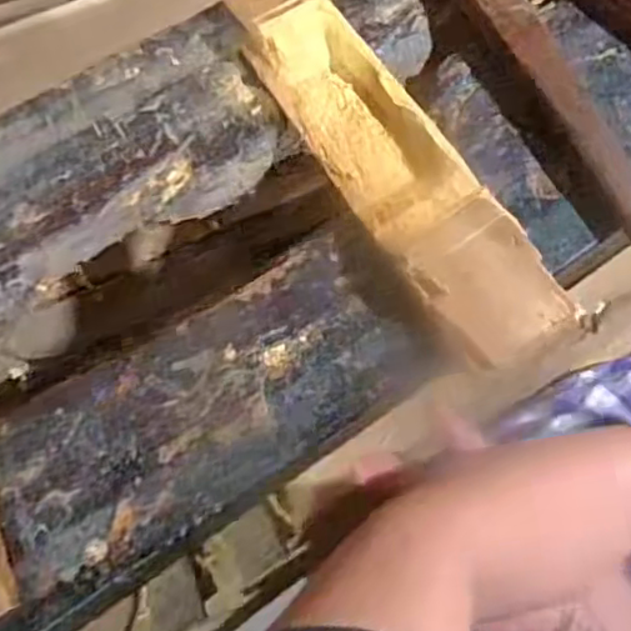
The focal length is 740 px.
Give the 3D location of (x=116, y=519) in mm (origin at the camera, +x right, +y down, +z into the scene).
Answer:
(-127, 127, 546)

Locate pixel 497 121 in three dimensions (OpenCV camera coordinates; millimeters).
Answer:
(152, -161, 583)

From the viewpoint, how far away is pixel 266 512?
0.591 metres

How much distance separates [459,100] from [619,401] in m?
0.293

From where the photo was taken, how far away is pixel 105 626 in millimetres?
595

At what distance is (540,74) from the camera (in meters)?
0.546

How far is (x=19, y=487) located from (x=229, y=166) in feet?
0.897

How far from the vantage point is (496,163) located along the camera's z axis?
0.575 meters

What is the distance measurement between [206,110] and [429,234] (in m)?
0.243

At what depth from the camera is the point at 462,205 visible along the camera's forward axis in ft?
1.714

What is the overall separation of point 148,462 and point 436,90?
364 millimetres

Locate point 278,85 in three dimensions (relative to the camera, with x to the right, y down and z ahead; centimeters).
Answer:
(-3.1, -19.6, 61.0)

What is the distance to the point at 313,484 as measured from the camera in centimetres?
60.0

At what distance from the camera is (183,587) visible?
1.928 feet

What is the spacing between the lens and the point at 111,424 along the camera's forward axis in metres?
0.562

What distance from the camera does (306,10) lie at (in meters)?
0.597
